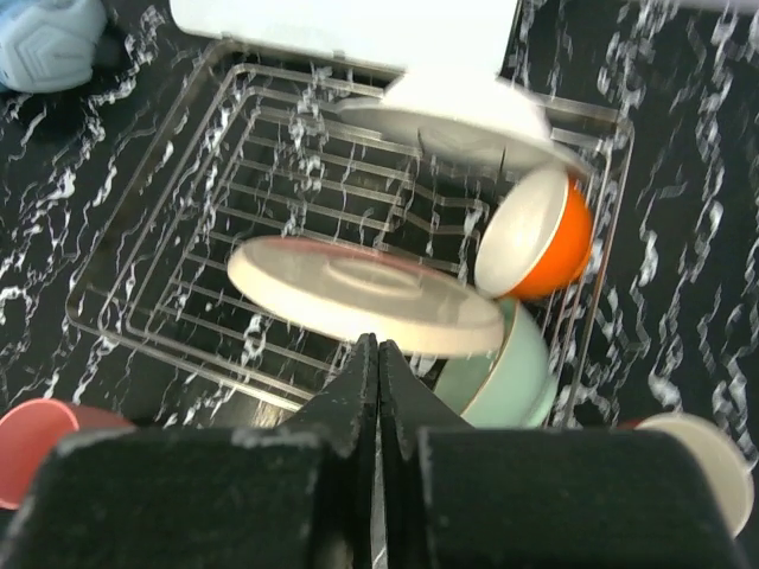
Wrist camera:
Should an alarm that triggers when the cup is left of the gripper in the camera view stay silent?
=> No.
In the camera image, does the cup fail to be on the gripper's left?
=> No.
